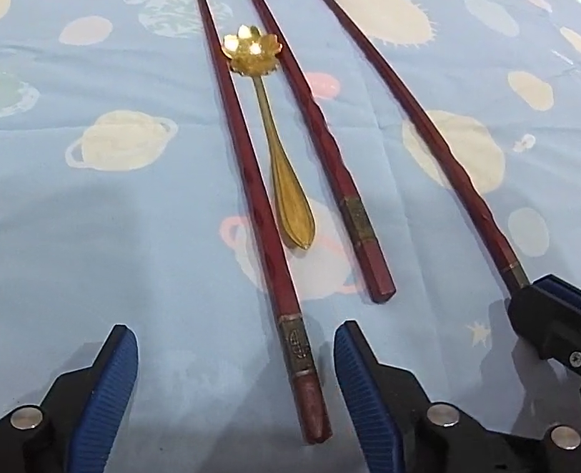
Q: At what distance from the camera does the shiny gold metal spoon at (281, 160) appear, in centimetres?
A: Close to 17.0 cm.
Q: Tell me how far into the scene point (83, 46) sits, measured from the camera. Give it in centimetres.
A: Point (83, 46) sits about 19.0 cm away.
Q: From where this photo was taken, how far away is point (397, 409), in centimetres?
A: Around 8.4 cm.
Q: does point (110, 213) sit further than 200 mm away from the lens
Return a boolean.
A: false
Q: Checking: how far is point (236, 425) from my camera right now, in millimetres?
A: That's 119 mm.
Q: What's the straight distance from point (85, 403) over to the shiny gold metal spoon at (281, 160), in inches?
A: 4.6 in
